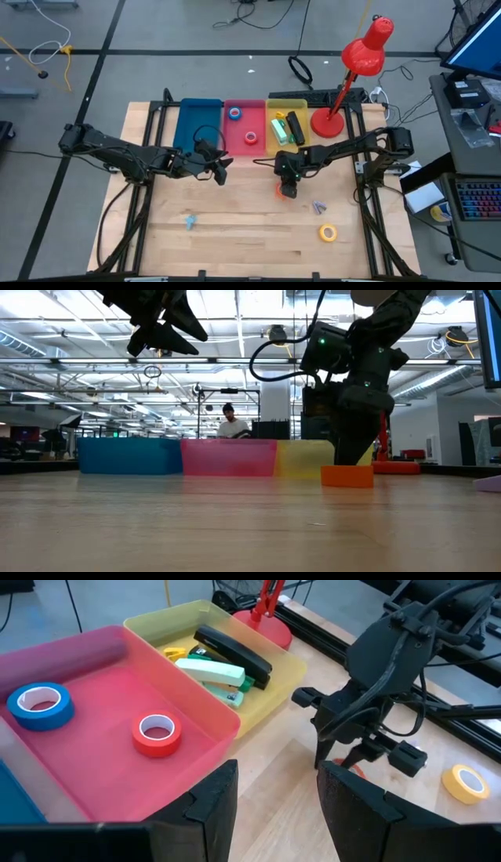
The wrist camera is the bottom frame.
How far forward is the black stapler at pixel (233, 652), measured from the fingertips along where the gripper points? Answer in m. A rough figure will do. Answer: Close to 0.35 metres.
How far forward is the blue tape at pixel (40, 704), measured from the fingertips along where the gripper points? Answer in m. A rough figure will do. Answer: Close to 0.21 metres.
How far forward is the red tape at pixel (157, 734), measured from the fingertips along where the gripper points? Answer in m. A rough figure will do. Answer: Close to 0.22 metres.
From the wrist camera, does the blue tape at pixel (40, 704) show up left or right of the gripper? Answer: My answer: left.
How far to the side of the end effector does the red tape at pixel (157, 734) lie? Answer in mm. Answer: Looks like 141 millimetres left.
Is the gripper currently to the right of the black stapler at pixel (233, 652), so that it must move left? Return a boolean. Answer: True
